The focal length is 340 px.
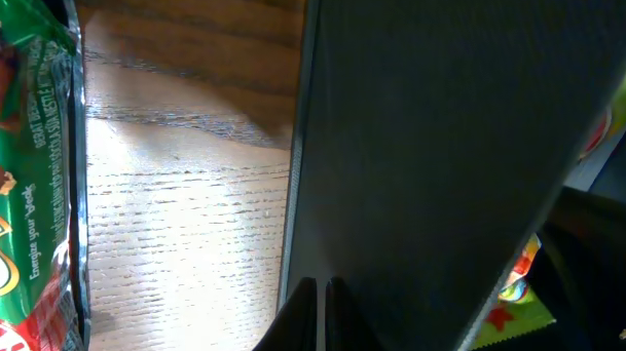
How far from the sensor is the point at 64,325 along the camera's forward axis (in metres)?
0.10

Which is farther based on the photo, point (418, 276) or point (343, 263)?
point (343, 263)

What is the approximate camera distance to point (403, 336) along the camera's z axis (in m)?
0.07

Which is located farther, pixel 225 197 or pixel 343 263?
pixel 225 197

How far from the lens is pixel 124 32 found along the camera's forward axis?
0.274 feet

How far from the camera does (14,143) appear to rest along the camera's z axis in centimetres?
6.5

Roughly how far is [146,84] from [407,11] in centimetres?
7.0

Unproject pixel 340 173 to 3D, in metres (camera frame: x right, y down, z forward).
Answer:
(0.008, 0.000, 0.093)

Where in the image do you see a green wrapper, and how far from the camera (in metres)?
[30, 196], 0.072 metres

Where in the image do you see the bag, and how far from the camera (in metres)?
(522, 298), 0.184 metres

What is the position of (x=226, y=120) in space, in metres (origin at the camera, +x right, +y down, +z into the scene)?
(-0.027, -0.017, 0.104)

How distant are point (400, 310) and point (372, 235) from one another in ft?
0.06

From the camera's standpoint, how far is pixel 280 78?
0.338ft

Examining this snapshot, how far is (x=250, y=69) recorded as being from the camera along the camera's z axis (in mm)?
99

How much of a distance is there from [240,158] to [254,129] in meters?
0.01

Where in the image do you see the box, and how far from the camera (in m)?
(439, 145), 0.057 m

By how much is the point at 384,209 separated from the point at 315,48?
0.06 meters

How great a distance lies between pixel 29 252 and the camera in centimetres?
7.7

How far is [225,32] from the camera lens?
91mm
